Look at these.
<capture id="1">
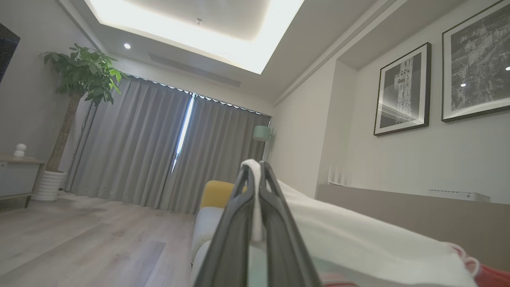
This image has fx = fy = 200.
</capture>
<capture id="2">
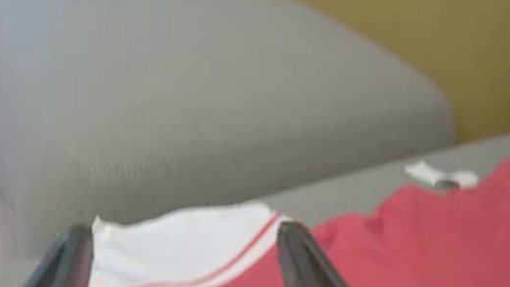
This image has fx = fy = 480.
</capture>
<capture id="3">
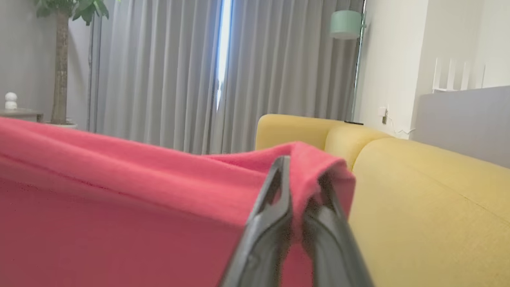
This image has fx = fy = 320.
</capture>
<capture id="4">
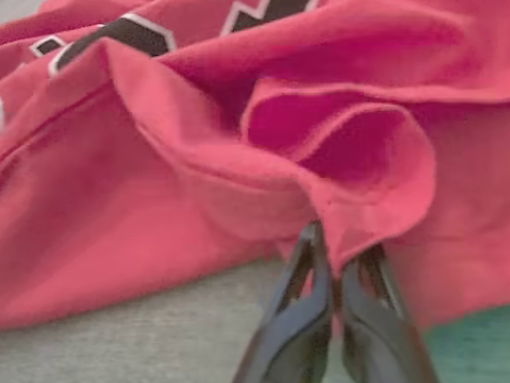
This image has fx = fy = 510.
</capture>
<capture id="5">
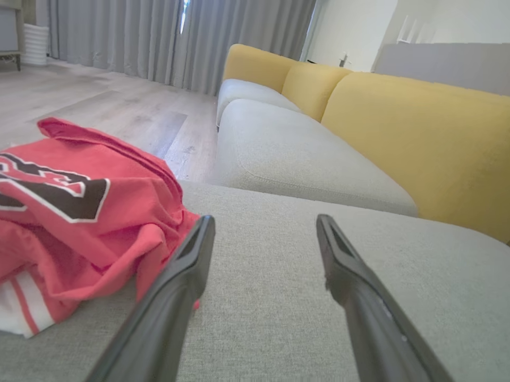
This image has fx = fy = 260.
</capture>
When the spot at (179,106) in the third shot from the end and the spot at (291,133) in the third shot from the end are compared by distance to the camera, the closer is the spot at (291,133) in the third shot from the end.
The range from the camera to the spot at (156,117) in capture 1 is 3.22 m.
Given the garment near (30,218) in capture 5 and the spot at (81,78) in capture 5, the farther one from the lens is the spot at (81,78) in capture 5.
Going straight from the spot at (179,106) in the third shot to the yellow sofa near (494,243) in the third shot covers 3.47 m.
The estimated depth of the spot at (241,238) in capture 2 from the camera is 0.32 m.
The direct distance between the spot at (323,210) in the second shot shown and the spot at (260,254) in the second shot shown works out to 0.09 m.
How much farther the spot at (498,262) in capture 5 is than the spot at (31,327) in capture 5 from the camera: 0.26 m.
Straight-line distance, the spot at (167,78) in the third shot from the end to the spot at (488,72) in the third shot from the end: 3.07 m.
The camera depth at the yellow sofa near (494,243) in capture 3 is 0.37 m.
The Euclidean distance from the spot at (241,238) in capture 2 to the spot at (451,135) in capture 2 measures 0.49 m.
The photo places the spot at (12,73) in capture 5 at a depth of 2.10 m.
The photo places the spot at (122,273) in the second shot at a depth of 0.28 m.
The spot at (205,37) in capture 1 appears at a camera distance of 2.49 m.
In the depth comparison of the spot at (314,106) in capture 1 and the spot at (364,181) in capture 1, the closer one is the spot at (364,181) in capture 1.
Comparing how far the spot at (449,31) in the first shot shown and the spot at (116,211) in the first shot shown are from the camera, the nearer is the spot at (449,31) in the first shot shown.
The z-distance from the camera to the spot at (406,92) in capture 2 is 0.66 m.
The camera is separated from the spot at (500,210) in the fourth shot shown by 0.12 m.
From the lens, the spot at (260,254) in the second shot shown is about 0.31 m away.
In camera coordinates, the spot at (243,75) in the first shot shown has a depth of 3.03 m.
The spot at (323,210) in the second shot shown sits 0.38 m from the camera.
